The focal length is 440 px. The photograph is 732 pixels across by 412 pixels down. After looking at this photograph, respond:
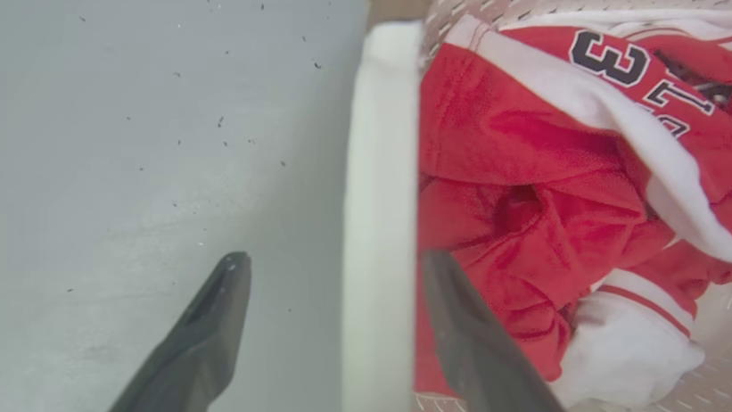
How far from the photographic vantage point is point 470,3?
0.625ft

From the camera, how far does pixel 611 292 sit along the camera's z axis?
0.214m

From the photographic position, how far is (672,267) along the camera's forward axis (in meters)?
0.212

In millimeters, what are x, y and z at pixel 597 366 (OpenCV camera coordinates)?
(114, 79, 212)

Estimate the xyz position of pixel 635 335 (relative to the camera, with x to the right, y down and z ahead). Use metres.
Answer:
(0.131, 0.063, 0.210)

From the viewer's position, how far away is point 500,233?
195mm

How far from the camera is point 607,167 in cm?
18.4

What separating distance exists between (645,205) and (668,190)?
0.015m

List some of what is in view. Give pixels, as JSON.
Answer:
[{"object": "handle", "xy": [380, 197]}]

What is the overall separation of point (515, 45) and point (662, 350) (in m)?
0.164

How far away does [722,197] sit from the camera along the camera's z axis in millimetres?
183

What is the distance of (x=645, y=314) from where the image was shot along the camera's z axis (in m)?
0.212

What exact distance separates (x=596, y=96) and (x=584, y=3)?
0.212ft

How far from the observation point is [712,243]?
17.4 centimetres

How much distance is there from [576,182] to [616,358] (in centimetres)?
9.5
